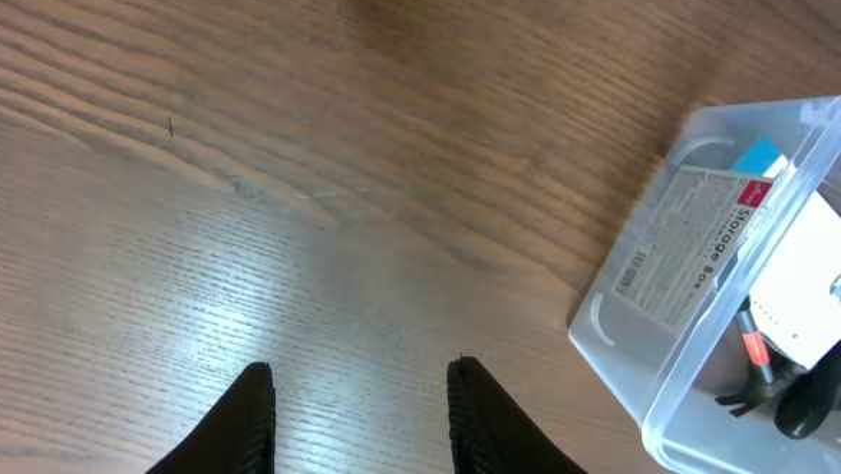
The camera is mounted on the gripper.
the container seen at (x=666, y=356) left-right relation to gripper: Right.
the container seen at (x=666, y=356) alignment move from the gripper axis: 128 mm right and 77 mm down.
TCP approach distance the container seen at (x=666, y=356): 90 mm.
